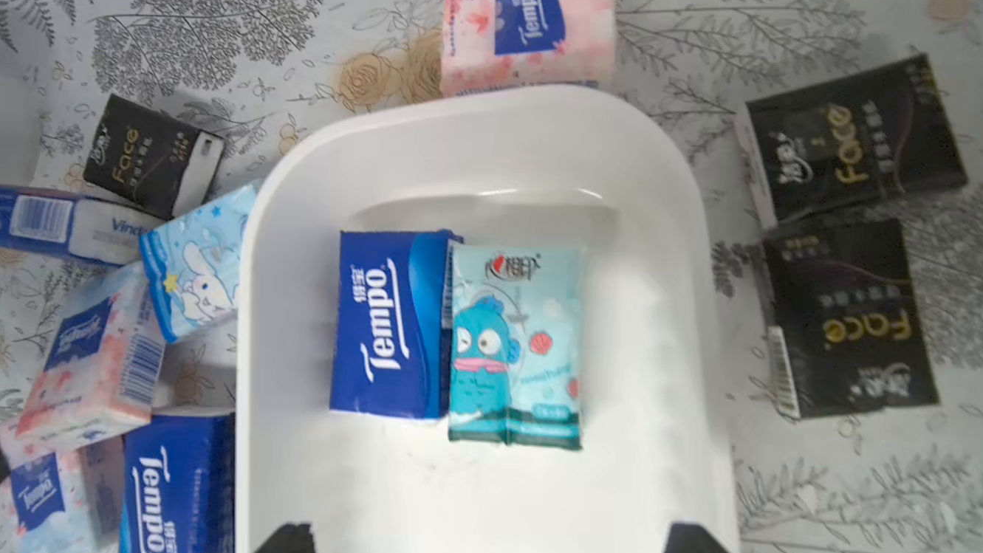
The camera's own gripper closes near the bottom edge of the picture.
Is moving up or moving down in the wrist cam view what aims the gripper at the storage box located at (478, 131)?
up
If we only count the gripper's forward direction, how far is the dark blue tempo packet located at (388, 324) from the fingertips? Roughly is fine.
11 cm
how much left or right till im lined up with the dark blue tempo packet located at (388, 324)
Roughly is fine.
4 cm left
Moving forward 20 cm along where it's aimed, does the hand stay short of the teal fish packet located at (515, 339)?
no
